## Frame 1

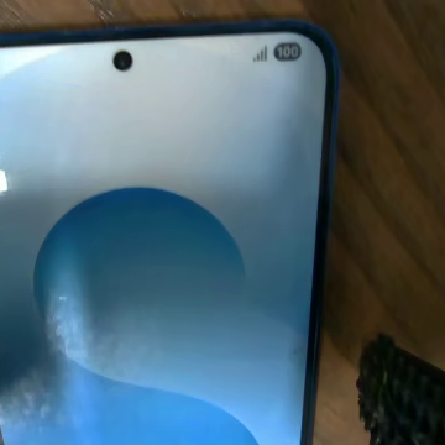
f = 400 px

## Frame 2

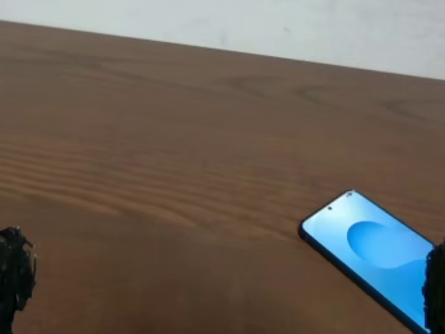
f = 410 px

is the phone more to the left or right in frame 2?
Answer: right
